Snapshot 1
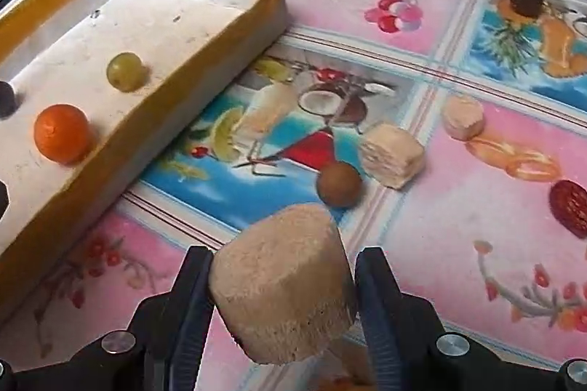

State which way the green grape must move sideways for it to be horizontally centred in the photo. right
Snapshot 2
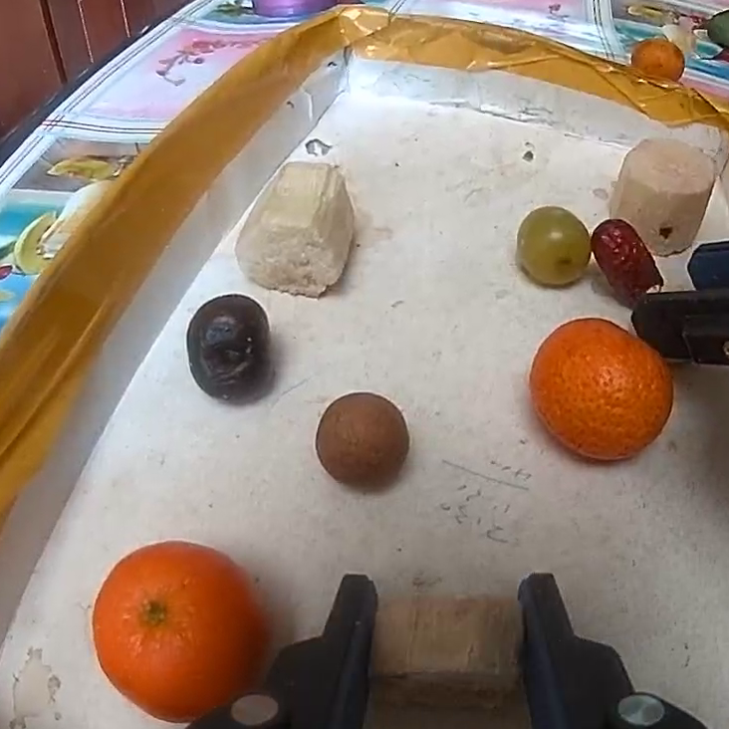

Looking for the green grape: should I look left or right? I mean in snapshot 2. right
